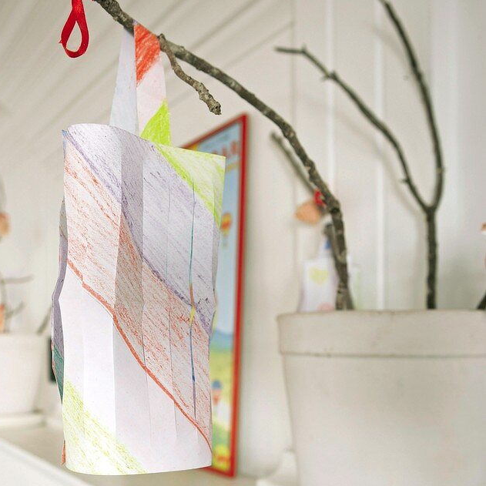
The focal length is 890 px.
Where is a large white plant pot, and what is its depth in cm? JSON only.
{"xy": [5, 371], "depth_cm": 170.8}
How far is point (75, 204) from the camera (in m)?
0.55
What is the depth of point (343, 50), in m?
0.97
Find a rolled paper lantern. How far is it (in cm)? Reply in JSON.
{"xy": [137, 281], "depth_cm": 56.3}
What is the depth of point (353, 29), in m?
0.96
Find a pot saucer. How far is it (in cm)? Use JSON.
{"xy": [8, 420], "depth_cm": 168.9}
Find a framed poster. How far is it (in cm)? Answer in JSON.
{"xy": [229, 292], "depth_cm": 113.8}
